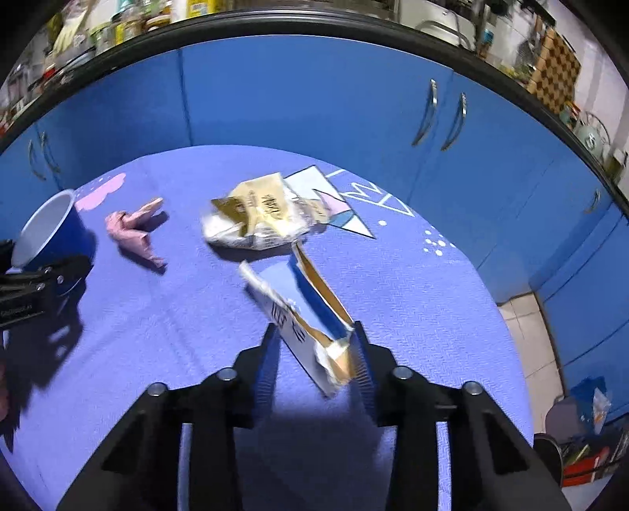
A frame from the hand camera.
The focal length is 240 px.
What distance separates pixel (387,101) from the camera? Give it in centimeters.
26 centimeters.
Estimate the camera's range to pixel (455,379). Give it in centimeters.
12 centimeters.
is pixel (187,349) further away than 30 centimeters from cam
No.
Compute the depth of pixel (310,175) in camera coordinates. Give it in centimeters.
22 centimeters.
